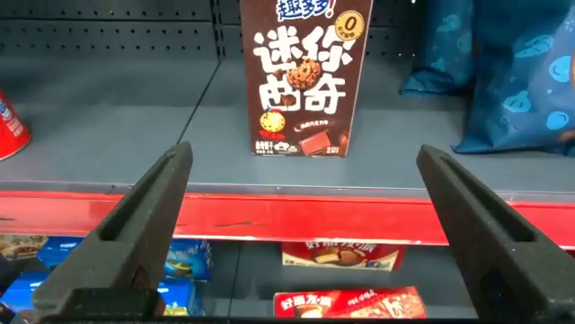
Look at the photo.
As far as I can tell, pixel (172, 31) is 17.9 inches from the camera.
Going straight from pixel (448, 34) to pixel (172, 31) covers 15.4 inches.
The depth of pixel (301, 83) is 9.8 inches.
Of pixel (448, 34) and pixel (128, 45), the one with the larger depth is pixel (128, 45).
The depth of pixel (390, 284) is 24.0 inches.
